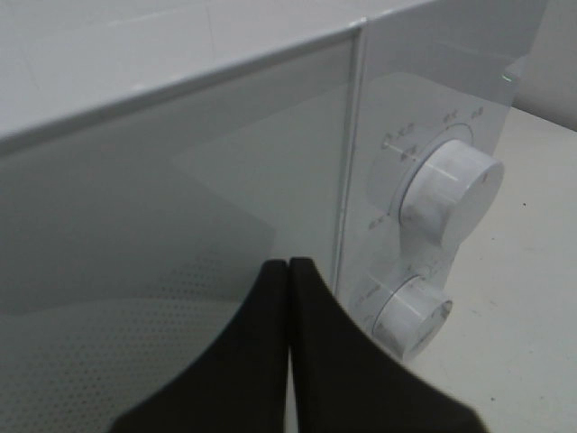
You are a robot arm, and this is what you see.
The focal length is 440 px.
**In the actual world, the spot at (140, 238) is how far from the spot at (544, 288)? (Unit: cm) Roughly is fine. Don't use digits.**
thirty-seven centimetres

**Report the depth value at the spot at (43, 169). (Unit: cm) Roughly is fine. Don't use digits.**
seven centimetres

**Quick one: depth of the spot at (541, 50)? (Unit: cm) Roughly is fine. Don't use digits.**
fifty-seven centimetres

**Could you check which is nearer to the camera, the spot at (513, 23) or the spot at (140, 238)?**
the spot at (140, 238)

